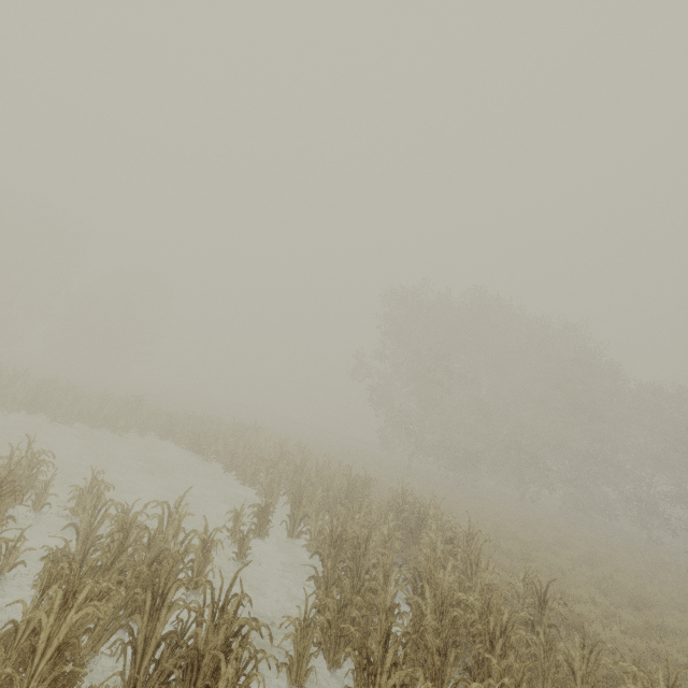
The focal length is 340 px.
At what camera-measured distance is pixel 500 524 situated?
59.5 feet

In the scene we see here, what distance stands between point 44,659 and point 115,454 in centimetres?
1512

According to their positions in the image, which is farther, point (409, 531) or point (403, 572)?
point (409, 531)

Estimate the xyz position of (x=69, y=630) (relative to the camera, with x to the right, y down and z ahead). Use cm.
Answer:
(-295, 307, 369)

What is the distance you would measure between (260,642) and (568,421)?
2673 centimetres

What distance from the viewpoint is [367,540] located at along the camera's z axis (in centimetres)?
785

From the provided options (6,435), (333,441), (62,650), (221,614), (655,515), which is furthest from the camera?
(333,441)

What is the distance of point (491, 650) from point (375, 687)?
7.84ft

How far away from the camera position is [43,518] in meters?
8.91

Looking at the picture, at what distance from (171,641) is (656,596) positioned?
686 inches

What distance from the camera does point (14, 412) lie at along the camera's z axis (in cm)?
1695

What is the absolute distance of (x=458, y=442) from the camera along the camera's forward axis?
2955 cm

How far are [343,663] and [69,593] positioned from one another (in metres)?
4.29

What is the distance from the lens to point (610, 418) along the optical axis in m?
27.0

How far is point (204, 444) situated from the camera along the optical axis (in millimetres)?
18266

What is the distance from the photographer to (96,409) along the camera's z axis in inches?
698

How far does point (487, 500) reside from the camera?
83.0ft

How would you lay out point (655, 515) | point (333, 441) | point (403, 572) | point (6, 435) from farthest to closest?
point (333, 441) → point (655, 515) → point (6, 435) → point (403, 572)

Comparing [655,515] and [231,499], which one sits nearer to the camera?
[231,499]
